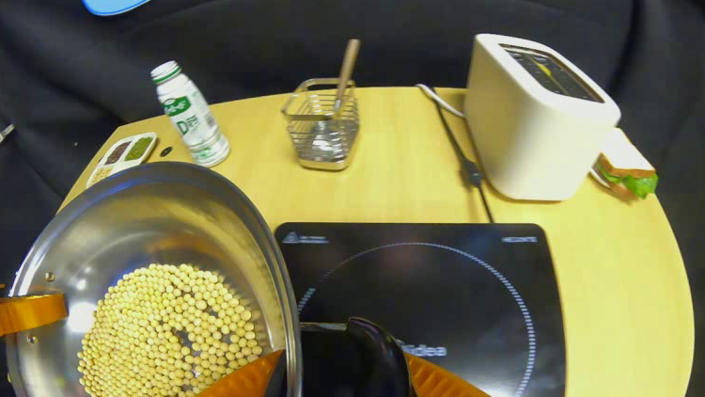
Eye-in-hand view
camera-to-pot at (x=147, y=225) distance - 20.6 centimetres.
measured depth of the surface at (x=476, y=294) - 22.3 centimetres.
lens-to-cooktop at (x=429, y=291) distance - 23.0 centimetres.
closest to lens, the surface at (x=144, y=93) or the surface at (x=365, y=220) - The surface at (x=365, y=220).
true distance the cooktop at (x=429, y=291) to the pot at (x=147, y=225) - 24.1 centimetres.
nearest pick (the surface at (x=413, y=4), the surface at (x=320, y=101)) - The surface at (x=320, y=101).
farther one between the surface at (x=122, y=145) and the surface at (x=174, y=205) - The surface at (x=122, y=145).
